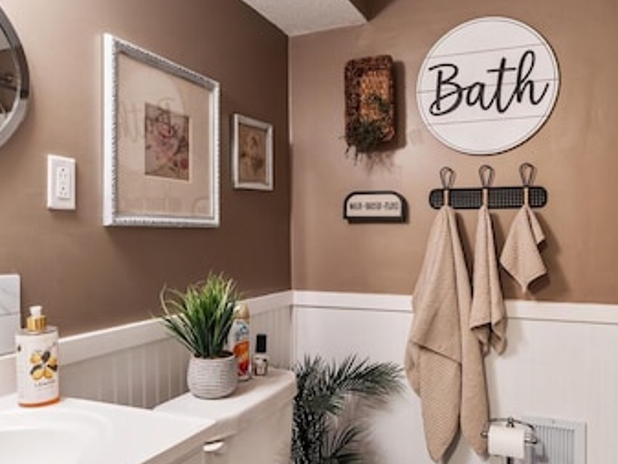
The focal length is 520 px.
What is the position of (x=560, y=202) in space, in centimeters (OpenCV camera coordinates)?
(91, -11, 182)

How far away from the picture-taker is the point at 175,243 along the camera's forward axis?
161cm

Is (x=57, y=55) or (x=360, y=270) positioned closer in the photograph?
(x=57, y=55)

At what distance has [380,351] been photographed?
2.08m

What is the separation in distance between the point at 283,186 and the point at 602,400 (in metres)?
1.45

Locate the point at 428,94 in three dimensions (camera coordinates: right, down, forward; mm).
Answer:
(473, -541, 2022)

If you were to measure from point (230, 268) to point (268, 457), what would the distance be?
70 cm

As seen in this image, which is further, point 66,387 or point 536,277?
point 536,277

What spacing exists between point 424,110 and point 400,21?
386mm

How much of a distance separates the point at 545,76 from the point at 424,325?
1007mm

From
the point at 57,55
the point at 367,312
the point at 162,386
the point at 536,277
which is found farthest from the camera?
the point at 367,312

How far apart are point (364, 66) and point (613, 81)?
0.90 meters

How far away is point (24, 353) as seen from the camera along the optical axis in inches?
41.2

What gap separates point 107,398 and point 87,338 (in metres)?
0.18

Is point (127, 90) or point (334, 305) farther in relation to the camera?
point (334, 305)

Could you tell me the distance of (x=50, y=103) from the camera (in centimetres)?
123

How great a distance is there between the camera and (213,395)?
1301mm

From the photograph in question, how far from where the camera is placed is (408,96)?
206 centimetres

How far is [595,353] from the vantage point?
1.76 meters

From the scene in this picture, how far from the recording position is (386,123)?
201 centimetres

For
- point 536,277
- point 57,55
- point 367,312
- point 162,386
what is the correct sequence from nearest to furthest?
1. point 57,55
2. point 162,386
3. point 536,277
4. point 367,312

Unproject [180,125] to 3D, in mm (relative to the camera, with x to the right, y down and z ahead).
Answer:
(-392, -327, 1615)

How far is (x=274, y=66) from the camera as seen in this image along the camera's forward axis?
216 cm
